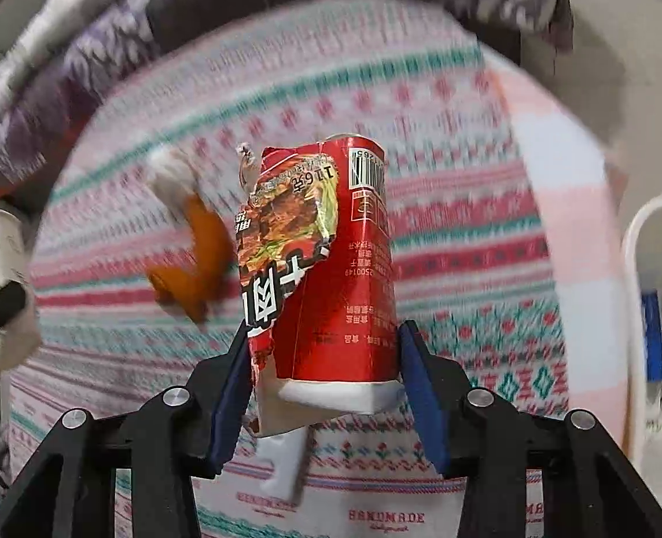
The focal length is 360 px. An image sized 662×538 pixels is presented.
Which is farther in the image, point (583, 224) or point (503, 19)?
point (503, 19)

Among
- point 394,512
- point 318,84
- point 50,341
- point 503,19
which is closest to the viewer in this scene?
point 394,512

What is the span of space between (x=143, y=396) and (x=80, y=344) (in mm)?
112

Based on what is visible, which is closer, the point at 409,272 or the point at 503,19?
the point at 409,272

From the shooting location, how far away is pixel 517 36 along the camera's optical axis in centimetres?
37.0

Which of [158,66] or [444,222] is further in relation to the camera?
[158,66]

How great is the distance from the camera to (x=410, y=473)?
0.16 meters

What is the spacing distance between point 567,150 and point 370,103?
0.455ft

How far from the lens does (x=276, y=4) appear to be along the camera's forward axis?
33.5cm

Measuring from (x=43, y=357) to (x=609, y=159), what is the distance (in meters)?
0.56

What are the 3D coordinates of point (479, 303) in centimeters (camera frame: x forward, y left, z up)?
(17.1, -7.5, -1.8)

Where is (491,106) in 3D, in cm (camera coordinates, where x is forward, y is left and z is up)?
(20.1, -10.7, 10.5)

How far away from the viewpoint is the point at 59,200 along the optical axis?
38.3 centimetres

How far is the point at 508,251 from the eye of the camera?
172mm

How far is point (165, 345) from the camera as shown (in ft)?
0.78

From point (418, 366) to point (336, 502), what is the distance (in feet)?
0.41

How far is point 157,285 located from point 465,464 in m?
0.23

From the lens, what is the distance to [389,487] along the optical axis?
16.0cm

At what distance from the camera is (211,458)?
6.4 centimetres

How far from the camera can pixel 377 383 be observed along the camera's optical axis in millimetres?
98

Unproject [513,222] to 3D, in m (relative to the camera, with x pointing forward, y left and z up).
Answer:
(0.175, -0.099, 0.024)

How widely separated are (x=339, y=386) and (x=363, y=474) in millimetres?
104

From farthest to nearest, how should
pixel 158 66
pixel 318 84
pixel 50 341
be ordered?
pixel 158 66
pixel 50 341
pixel 318 84
